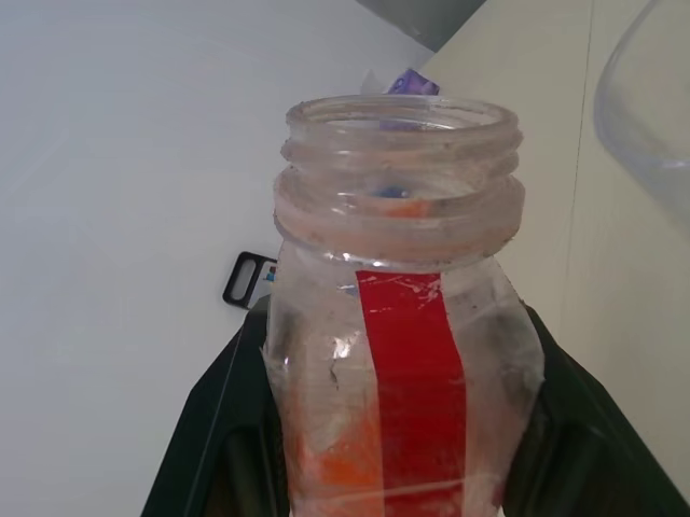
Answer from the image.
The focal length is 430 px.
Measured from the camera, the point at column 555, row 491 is 0.06 m away.
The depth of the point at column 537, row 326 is 0.07 m.
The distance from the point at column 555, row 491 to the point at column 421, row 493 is 0.02 m.
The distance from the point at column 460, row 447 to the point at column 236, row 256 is 0.59 m.
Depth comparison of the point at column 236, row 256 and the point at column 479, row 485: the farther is the point at column 236, row 256.
